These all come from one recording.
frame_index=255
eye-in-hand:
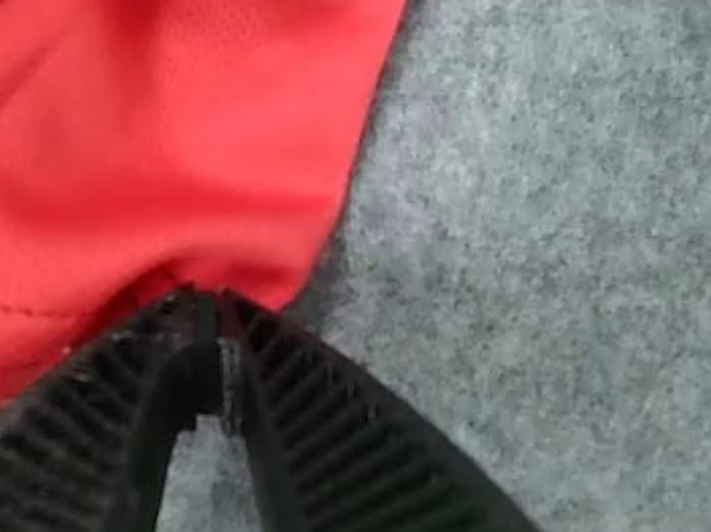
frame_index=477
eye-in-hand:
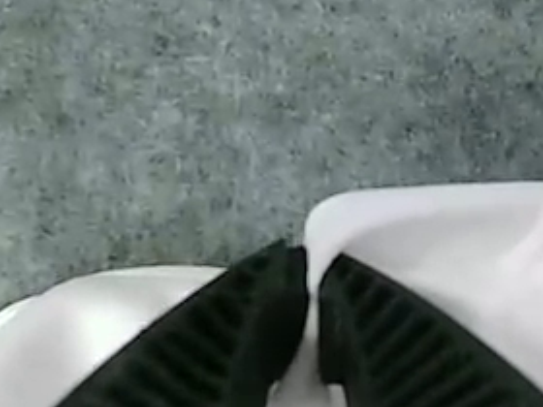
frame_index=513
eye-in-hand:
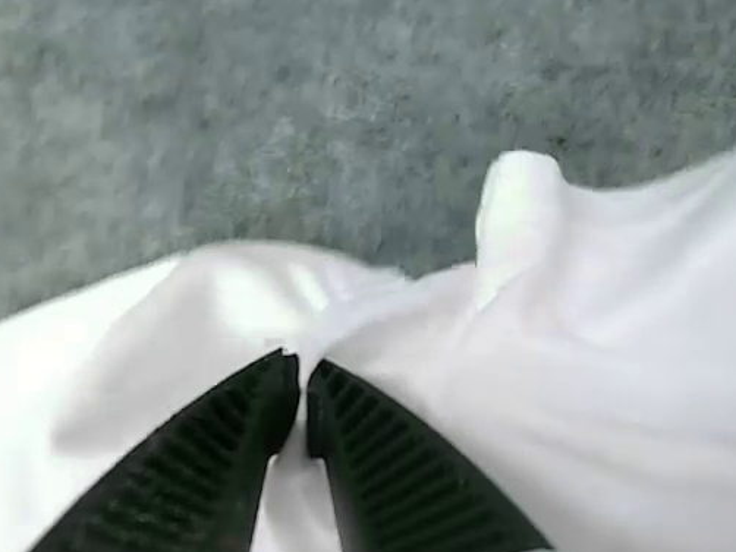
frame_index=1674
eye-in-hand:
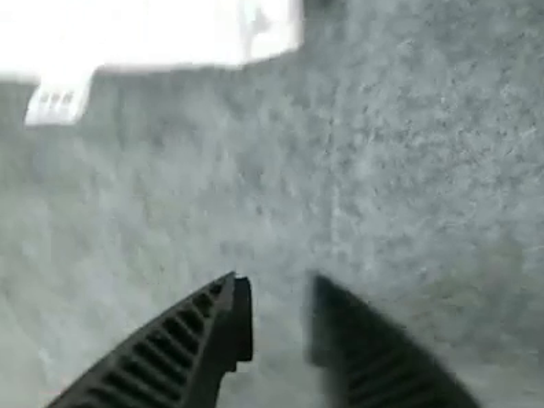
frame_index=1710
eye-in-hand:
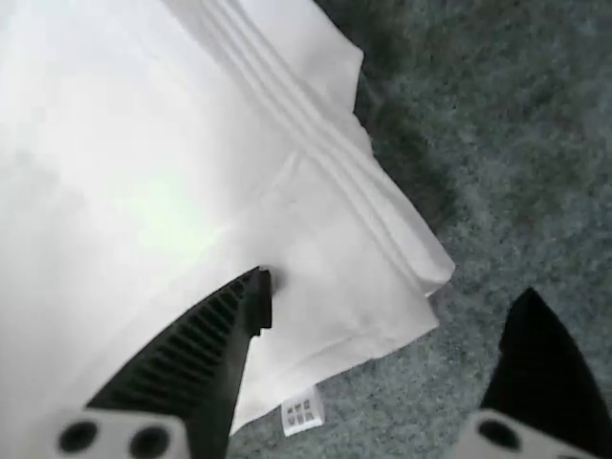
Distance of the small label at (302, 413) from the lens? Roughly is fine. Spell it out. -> sixteen centimetres
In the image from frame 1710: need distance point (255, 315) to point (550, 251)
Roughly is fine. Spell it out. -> nine centimetres
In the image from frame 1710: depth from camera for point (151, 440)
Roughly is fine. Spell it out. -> seven centimetres
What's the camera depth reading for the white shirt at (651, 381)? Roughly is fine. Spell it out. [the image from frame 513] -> fifteen centimetres
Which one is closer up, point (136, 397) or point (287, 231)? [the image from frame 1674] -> point (136, 397)
